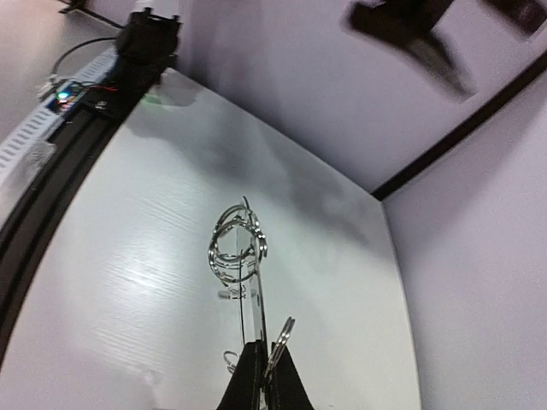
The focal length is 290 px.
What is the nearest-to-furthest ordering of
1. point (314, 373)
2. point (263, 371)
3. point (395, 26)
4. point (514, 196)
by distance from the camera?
point (263, 371)
point (395, 26)
point (314, 373)
point (514, 196)

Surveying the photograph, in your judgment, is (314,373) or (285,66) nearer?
(314,373)

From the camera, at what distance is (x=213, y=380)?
11.24 inches

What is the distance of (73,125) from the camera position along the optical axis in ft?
1.132

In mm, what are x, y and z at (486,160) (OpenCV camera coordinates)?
(589, -122, 621)

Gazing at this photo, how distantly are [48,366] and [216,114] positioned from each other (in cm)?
52.1

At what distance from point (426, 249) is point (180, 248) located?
0.631 metres

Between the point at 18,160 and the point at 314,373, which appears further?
the point at 314,373

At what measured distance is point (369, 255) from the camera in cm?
64.1

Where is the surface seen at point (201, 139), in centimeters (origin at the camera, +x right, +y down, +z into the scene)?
(-11.5, -11.8, 50.3)

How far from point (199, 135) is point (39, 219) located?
31.5 centimetres

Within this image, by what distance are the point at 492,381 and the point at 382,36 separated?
64.2cm

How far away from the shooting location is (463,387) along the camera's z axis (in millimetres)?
434

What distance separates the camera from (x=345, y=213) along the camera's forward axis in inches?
26.79

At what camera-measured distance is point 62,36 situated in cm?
41.4

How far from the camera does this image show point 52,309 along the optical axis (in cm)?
22.2

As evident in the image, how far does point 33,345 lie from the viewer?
0.629 ft
